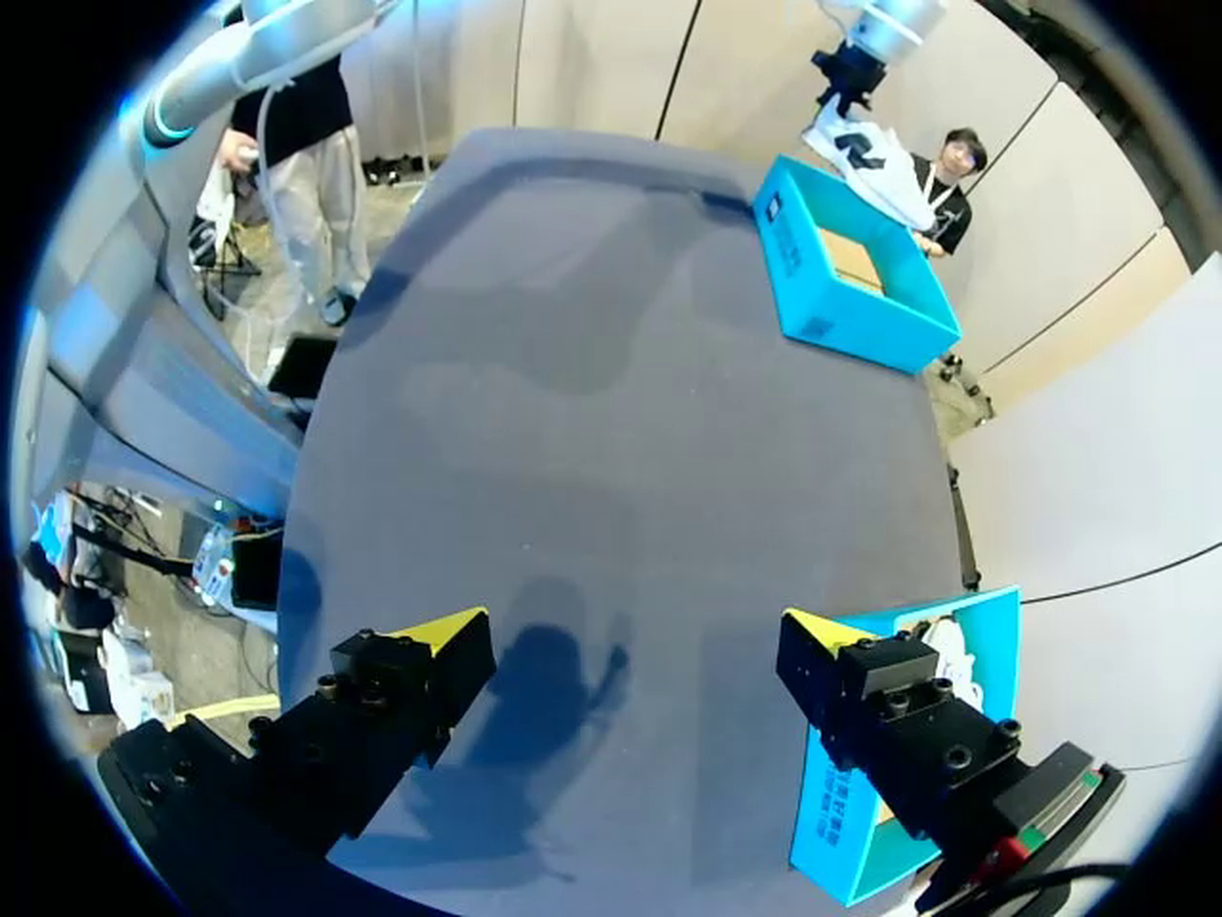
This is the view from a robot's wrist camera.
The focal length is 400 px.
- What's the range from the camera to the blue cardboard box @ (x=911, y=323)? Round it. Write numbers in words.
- forty-eight centimetres
